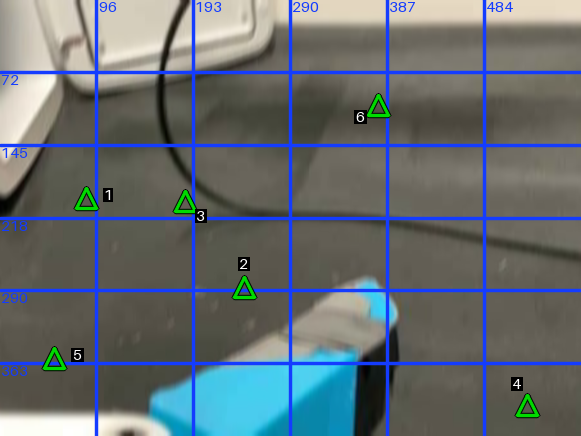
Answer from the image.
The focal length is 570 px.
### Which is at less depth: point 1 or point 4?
Point 4

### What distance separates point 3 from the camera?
43.4 centimetres

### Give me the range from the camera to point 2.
34.0 centimetres

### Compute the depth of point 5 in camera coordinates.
29.7 centimetres

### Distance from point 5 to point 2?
11.0 centimetres

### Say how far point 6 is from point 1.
30.0 centimetres

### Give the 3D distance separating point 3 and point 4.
27.4 centimetres

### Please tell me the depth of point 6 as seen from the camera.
58.4 centimetres

